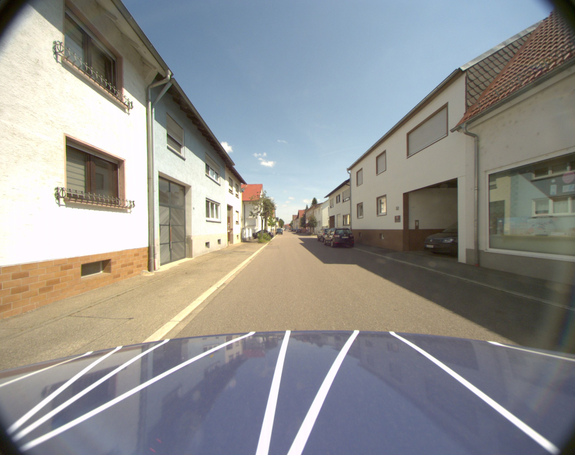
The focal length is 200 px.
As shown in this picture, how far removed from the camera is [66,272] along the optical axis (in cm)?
422

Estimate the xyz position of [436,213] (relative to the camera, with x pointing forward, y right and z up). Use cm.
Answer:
(1171, 860, 95)

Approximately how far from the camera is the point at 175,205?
9928 mm

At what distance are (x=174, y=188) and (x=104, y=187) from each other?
3617 mm

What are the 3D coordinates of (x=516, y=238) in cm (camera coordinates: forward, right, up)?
(638, 721, -27)

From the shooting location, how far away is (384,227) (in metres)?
13.9

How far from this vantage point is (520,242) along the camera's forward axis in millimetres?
6031

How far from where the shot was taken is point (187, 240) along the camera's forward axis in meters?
9.92

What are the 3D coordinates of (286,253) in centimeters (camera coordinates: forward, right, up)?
(1336, -15, -156)

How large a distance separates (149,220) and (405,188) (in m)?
12.3

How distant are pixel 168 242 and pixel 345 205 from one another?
19228 mm

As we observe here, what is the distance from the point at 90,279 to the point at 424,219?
1453 cm

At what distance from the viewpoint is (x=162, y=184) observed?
8984 millimetres

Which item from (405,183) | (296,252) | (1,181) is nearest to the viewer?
(1,181)

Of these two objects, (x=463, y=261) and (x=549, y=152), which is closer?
(x=549, y=152)

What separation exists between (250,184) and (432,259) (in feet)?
110

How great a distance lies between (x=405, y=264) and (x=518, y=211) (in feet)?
12.9

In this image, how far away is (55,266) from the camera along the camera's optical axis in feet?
13.2

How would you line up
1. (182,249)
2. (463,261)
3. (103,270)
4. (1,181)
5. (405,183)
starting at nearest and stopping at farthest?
(1,181)
(103,270)
(463,261)
(182,249)
(405,183)

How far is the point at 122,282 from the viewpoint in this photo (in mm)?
5702

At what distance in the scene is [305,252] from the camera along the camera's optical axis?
13.8 m

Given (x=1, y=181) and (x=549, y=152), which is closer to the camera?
(x=1, y=181)

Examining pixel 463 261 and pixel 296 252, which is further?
pixel 296 252
